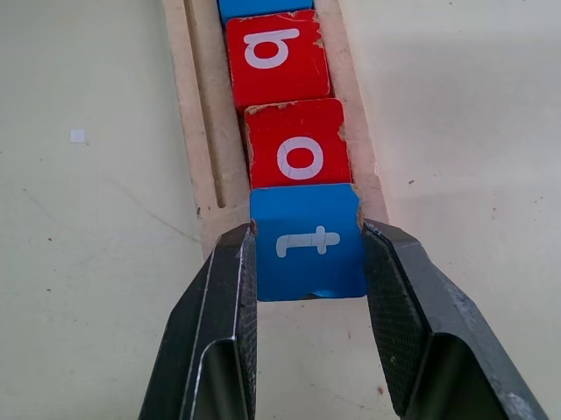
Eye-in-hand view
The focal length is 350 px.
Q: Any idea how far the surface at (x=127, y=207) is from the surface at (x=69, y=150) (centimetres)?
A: The Euclidean distance from the surface at (x=127, y=207) to the surface at (x=69, y=150) measures 3.2 centimetres.
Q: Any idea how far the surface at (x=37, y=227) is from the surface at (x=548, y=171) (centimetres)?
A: The Euclidean distance from the surface at (x=37, y=227) to the surface at (x=548, y=171) measures 18.4 centimetres.
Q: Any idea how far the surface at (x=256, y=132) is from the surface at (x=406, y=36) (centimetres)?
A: The Euclidean distance from the surface at (x=256, y=132) to the surface at (x=406, y=36) measures 6.8 centimetres.
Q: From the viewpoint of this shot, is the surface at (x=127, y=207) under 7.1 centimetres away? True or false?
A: false
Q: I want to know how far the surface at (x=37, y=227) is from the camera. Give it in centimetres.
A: Measured from the camera, the surface at (x=37, y=227) is 12.2 centimetres away.
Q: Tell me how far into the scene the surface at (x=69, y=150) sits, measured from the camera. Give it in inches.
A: Seen from the camera, the surface at (x=69, y=150) lies at a depth of 4.9 inches.
